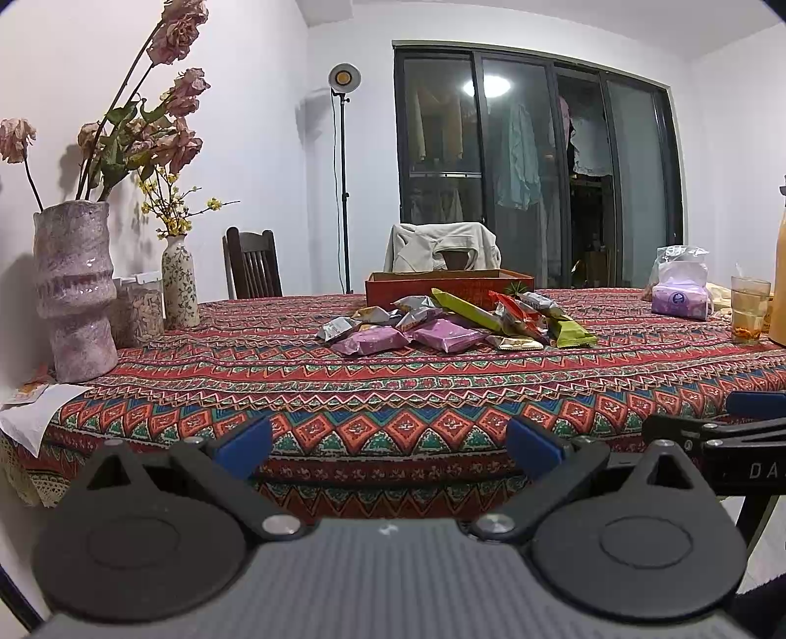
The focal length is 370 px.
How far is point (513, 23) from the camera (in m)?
1.841
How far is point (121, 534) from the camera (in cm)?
4.4
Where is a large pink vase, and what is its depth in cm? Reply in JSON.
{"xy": [74, 329], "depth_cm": 34.5}
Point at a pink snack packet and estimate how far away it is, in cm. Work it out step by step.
Position in the image: (380, 338)
Opposite edges: (333, 349), (402, 333)
Size in the image = √((402 - 333)² + (349 - 333)²) = 71 px
Actual size ≈ 9.4 cm
Depth = focal length · actual size / size in the image = 370 · 9.4 / 71 = 49.0 cm
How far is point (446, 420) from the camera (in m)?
0.283
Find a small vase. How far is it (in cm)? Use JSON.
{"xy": [181, 307], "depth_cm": 64.5}
